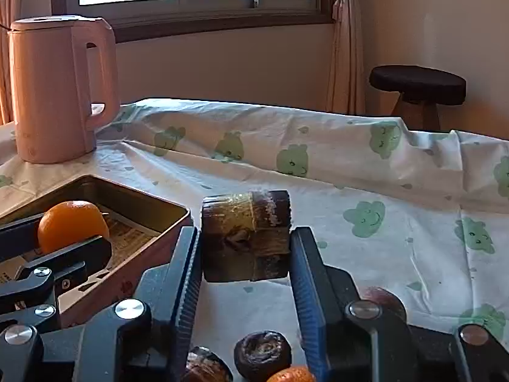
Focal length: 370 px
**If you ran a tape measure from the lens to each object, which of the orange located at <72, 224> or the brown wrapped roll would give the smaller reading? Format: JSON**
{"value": "the brown wrapped roll"}

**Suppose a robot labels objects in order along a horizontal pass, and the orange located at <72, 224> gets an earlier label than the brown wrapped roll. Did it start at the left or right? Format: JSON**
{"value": "left"}

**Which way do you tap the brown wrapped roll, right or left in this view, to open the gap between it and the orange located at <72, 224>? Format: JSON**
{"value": "right"}

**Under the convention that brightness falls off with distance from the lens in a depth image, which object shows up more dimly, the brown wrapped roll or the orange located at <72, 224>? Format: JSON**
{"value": "the orange"}

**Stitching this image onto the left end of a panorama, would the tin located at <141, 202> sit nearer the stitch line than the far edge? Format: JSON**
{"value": "no"}

